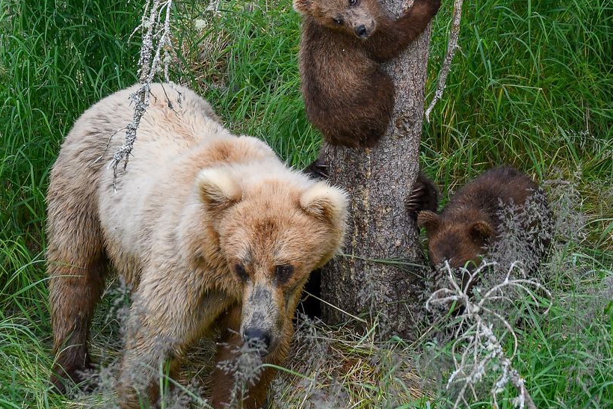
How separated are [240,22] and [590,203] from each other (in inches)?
132

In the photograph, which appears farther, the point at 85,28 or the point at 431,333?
the point at 85,28

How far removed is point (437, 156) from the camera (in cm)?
1040

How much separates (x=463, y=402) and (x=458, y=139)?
3.93m

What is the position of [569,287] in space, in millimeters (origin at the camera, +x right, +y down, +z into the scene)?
(1287, 407, 7652)

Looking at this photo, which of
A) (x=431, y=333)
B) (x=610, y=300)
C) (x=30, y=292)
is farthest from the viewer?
(x=30, y=292)

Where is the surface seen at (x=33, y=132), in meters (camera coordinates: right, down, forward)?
(-1.77, -0.46, 10.07)

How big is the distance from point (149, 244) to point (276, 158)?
97 centimetres

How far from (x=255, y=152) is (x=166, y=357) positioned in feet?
4.27

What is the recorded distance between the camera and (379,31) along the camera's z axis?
7.95 m

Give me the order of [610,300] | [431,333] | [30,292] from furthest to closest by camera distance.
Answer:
[30,292] > [431,333] > [610,300]

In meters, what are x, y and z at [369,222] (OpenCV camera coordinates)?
(0.35, 0.10, 8.55)

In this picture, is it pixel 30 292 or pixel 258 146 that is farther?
pixel 30 292

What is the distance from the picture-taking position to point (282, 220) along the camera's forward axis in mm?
6764

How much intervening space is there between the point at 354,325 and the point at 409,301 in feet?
1.12

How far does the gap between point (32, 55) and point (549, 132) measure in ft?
11.3

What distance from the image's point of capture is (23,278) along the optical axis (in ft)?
31.6

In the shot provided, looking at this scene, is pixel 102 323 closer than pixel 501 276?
No

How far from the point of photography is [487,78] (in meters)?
10.1

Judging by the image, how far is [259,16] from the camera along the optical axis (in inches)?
463

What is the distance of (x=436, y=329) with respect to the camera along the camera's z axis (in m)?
6.85

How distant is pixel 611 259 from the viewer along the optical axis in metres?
9.21

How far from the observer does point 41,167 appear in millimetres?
10219
